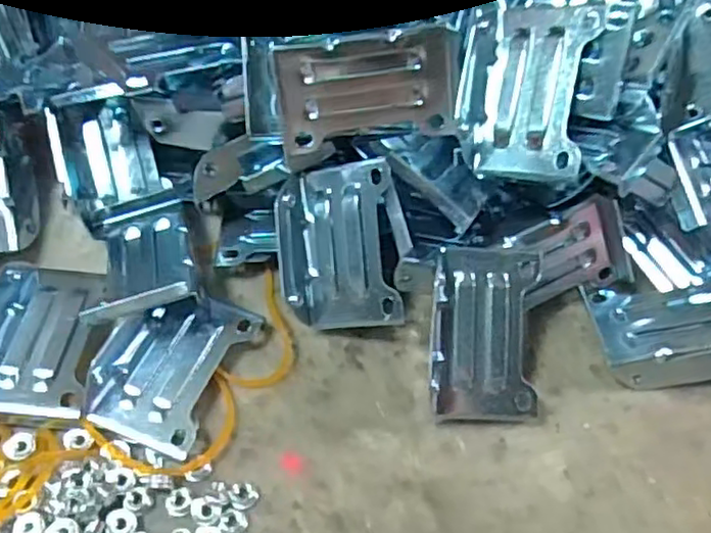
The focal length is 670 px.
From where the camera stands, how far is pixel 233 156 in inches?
9.70

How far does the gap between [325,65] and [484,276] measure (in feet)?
0.288

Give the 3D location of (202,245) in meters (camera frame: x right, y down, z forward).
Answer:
(-0.061, -0.008, 0.267)

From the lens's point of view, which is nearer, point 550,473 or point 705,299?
point 550,473

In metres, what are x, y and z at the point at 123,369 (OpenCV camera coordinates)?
(-0.078, 0.035, 0.225)

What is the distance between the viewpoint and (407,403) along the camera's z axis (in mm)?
235

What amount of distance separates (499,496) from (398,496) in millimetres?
33

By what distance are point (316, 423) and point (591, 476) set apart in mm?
94

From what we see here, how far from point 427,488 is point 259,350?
2.98 inches

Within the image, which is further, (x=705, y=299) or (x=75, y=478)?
(x=705, y=299)

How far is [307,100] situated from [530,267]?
0.309ft

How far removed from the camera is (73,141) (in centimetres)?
25.3

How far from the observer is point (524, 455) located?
226mm

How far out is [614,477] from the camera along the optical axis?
8.79 inches

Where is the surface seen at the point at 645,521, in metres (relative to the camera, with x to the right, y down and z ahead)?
(0.093, 0.082, 0.215)

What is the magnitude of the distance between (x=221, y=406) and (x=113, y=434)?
35 millimetres

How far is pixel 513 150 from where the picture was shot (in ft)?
0.727

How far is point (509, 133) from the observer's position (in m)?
0.223

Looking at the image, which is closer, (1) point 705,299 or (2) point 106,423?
(2) point 106,423

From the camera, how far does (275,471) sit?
21.9cm

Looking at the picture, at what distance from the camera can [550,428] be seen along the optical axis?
0.232 metres
